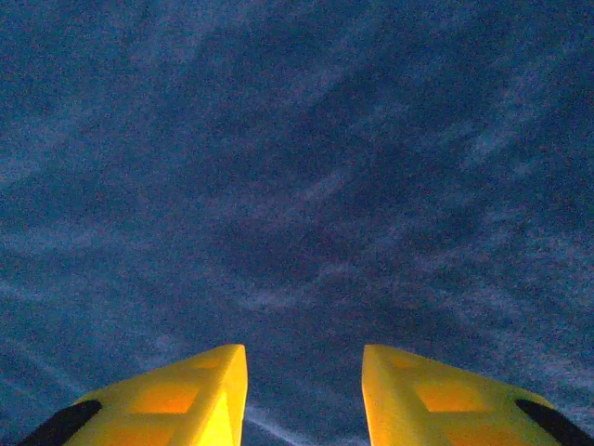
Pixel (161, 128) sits 14.1 cm from the camera.
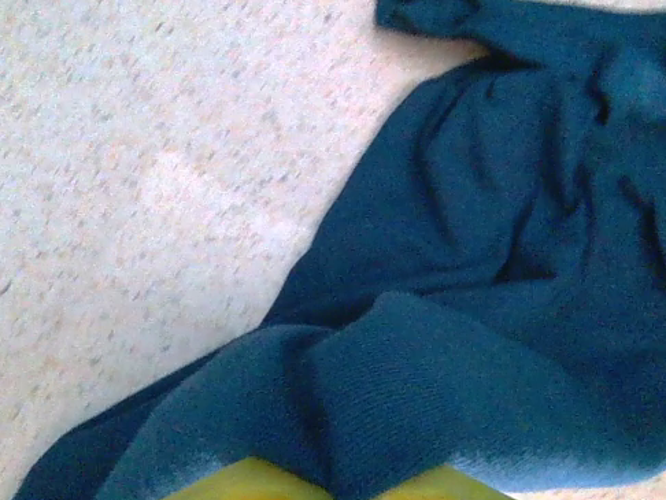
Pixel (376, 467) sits 7.6 cm from the camera.
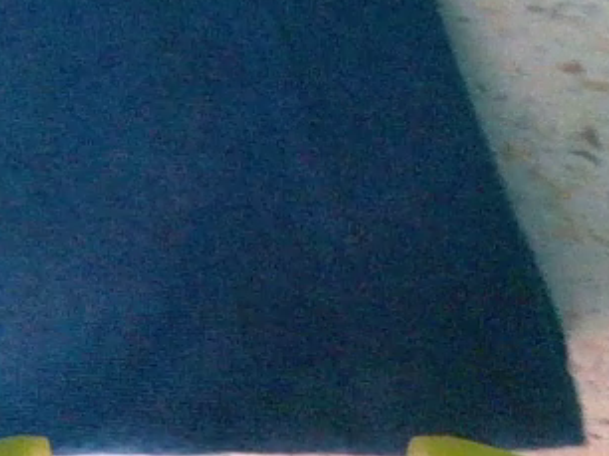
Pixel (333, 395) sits 12.5 cm from the camera.
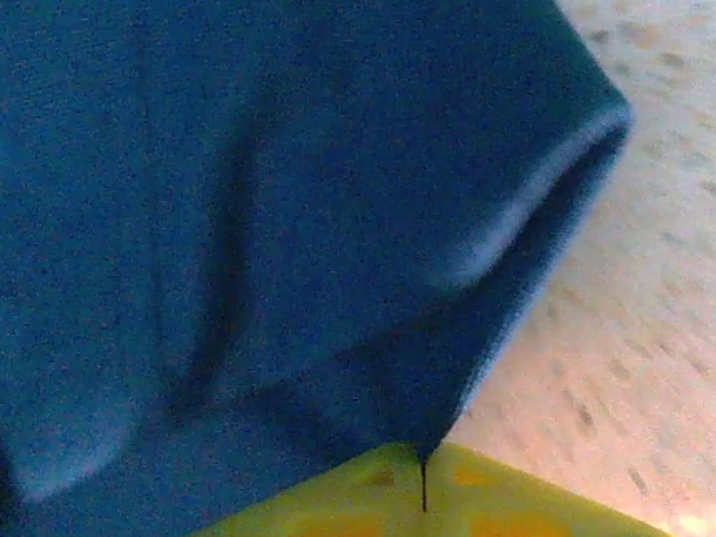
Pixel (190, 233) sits 12.6 cm from the camera.
